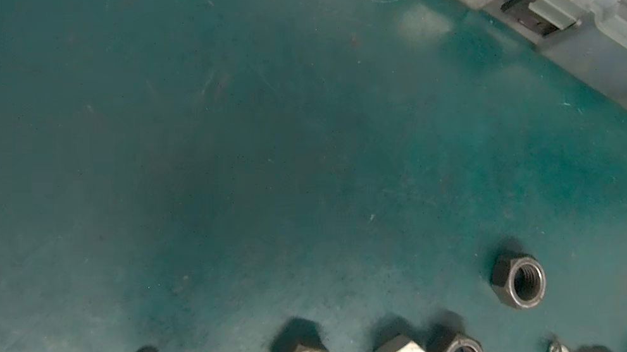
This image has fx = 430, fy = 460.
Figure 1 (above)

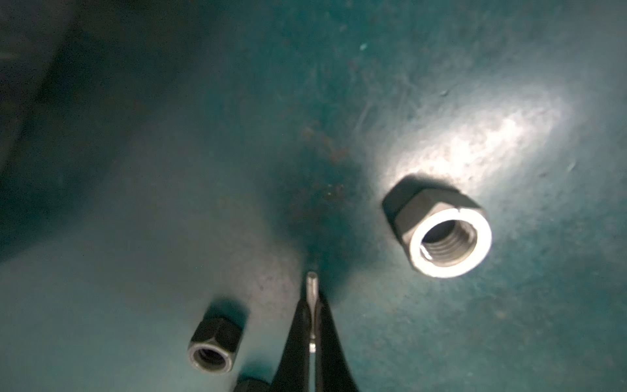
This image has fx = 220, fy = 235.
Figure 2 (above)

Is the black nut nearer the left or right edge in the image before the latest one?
right
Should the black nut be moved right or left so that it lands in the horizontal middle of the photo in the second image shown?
right
